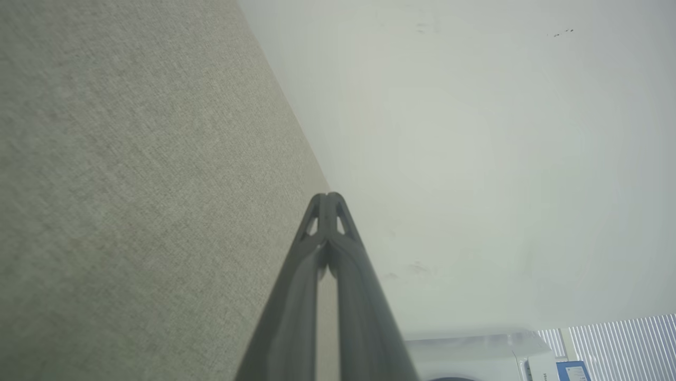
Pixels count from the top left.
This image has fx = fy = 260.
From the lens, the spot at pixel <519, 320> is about 95.3 cm away.
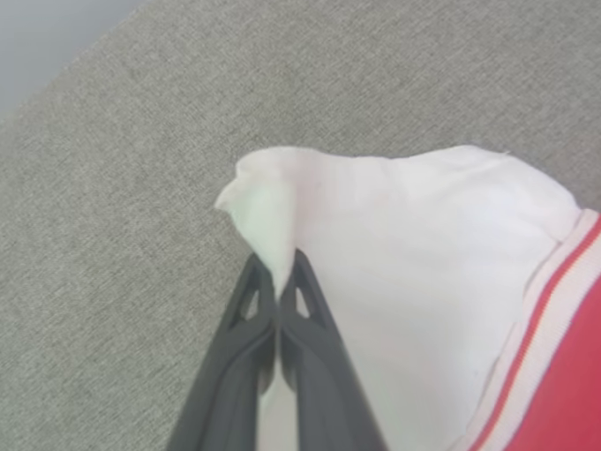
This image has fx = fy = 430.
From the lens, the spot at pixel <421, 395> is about 15.0 cm away.
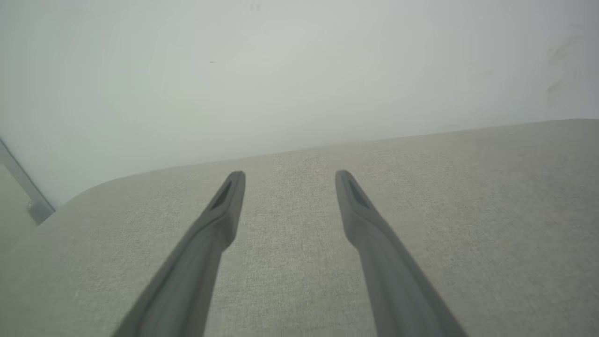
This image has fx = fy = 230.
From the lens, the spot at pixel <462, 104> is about 57.3 cm away.
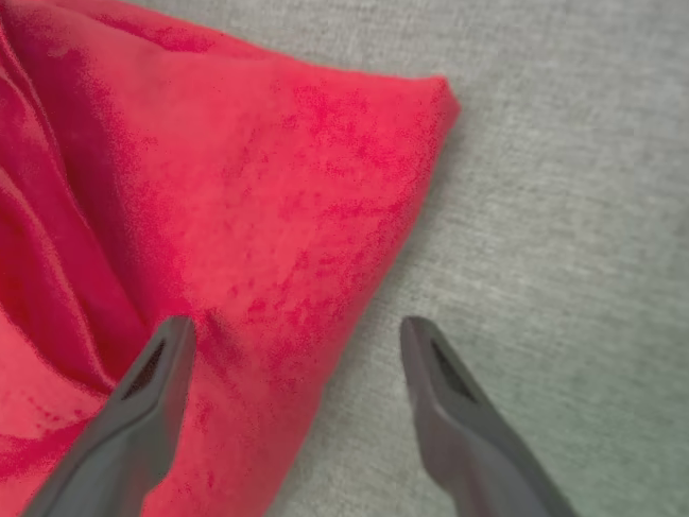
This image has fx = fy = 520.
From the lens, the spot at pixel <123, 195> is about 14.6 cm away.
